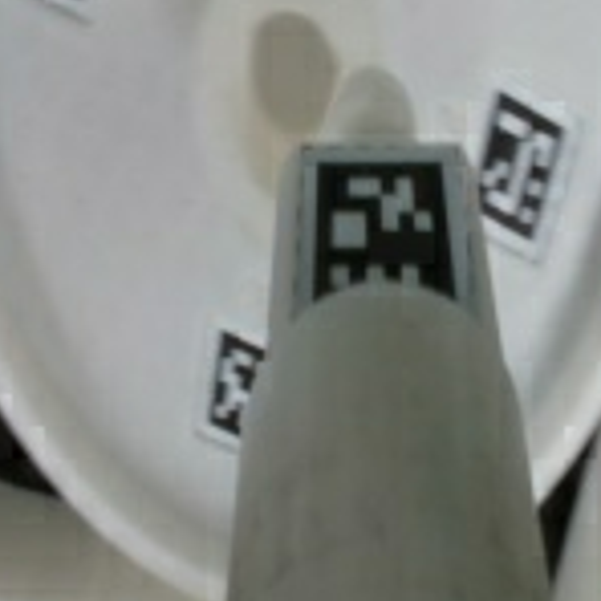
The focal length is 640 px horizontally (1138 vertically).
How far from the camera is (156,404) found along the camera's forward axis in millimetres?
199

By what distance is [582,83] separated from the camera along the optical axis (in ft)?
0.559

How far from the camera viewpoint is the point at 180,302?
0.190 metres

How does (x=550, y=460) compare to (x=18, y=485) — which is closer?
(x=550, y=460)

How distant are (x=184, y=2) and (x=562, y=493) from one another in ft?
0.483

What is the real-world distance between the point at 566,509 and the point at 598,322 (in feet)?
0.158

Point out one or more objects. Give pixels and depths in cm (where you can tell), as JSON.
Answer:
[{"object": "leg", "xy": [387, 436]}, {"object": "disc", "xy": [127, 274], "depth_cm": 18.7}]

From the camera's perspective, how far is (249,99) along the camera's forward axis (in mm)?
158

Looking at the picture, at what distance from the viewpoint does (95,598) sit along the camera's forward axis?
0.199 metres

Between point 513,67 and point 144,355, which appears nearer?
point 513,67

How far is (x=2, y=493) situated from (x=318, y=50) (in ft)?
0.426

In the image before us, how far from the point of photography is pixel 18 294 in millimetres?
185

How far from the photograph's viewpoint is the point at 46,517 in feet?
0.681

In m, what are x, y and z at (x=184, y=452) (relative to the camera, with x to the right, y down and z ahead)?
(-0.036, 0.027, 0.204)

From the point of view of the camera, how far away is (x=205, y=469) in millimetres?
206

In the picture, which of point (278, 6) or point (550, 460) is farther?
point (550, 460)

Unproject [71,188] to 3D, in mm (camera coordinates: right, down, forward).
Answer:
(-62, -17, 181)
